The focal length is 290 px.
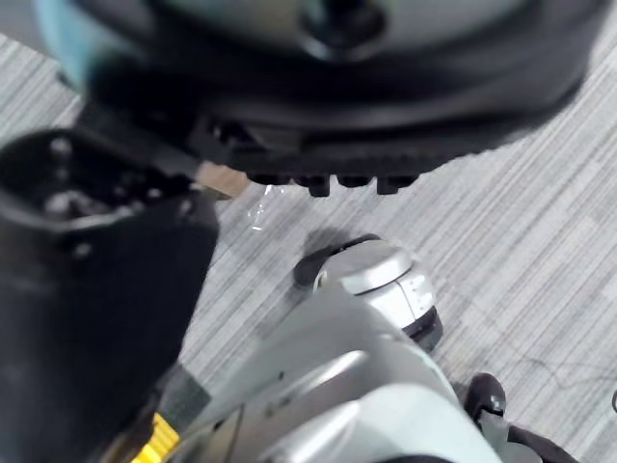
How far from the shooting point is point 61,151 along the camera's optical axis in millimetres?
60

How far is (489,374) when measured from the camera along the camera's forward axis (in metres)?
0.563

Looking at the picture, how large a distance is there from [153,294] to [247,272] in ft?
1.844

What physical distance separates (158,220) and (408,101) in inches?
2.31

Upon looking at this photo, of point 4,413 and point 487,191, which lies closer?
point 4,413

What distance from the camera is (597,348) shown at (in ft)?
1.953

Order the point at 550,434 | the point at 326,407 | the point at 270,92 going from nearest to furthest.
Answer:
the point at 270,92 → the point at 326,407 → the point at 550,434

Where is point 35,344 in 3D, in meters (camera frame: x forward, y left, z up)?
(0.070, 0.068, -0.026)

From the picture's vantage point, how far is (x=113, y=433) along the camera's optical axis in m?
0.096

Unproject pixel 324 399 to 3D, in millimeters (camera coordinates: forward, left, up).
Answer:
(102, -4, -56)

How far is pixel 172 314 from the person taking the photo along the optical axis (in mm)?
95

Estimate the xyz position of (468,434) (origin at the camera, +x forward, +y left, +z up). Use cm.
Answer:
(10.3, -5.4, -6.9)

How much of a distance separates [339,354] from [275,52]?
119 millimetres

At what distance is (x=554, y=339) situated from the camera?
598mm

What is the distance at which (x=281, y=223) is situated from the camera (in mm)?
624

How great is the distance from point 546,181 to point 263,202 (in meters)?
0.591

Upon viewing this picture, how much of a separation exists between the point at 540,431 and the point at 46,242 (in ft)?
2.772

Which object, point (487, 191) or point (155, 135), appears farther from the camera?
point (487, 191)

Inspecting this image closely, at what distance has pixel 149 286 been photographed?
0.070 m

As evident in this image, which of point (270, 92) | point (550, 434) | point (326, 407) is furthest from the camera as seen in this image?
point (550, 434)

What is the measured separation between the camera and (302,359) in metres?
0.142

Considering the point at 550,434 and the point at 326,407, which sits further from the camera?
the point at 550,434

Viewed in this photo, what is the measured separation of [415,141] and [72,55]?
100 mm
